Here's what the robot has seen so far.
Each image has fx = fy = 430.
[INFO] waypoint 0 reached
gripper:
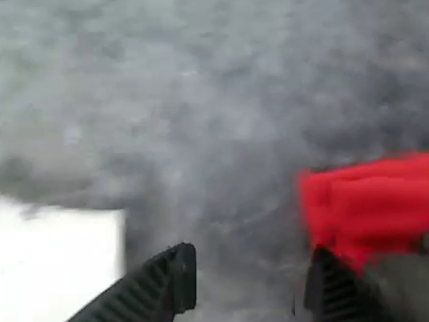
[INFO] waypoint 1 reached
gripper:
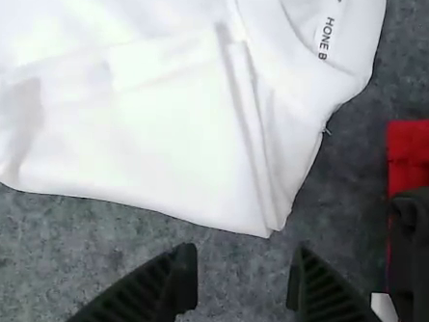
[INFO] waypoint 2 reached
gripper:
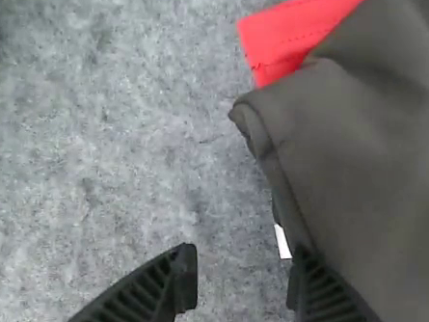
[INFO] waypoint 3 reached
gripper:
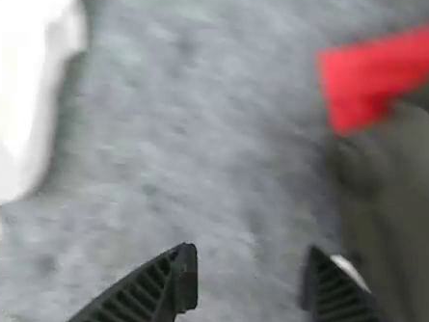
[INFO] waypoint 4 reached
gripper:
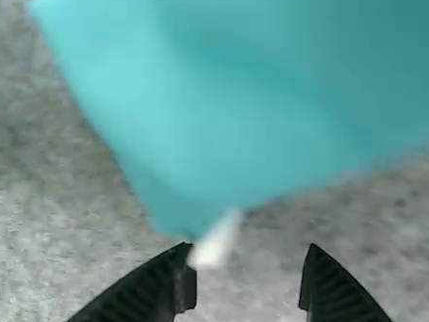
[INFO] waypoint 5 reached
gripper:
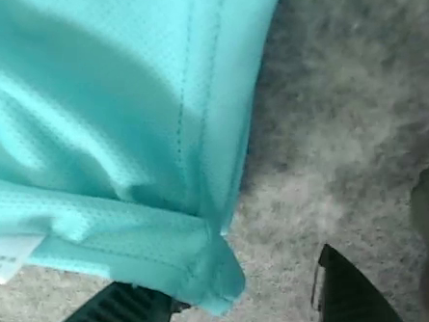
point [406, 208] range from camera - 13.7 centimetres
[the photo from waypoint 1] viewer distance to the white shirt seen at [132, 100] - 19.9 centimetres
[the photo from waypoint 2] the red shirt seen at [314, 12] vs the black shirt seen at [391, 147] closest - the black shirt
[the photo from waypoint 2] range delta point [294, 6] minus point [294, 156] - 3.6 centimetres
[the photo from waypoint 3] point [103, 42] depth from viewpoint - 18.6 centimetres
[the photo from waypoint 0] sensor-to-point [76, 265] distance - 13.9 centimetres
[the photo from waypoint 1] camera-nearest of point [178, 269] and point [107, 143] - point [178, 269]
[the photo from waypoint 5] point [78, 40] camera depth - 10.8 centimetres
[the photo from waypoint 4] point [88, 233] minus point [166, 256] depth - 3.2 centimetres
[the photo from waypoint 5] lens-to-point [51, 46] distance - 11.0 centimetres
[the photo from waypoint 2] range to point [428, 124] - 12.5 centimetres
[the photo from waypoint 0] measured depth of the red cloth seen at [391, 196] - 11.2 centimetres
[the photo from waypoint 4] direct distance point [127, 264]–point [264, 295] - 5.3 centimetres
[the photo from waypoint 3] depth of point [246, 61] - 18.8 centimetres
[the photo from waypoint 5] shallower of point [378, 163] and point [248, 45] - point [248, 45]
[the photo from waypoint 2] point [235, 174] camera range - 18.9 centimetres
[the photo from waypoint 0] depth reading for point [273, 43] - 14.3 centimetres
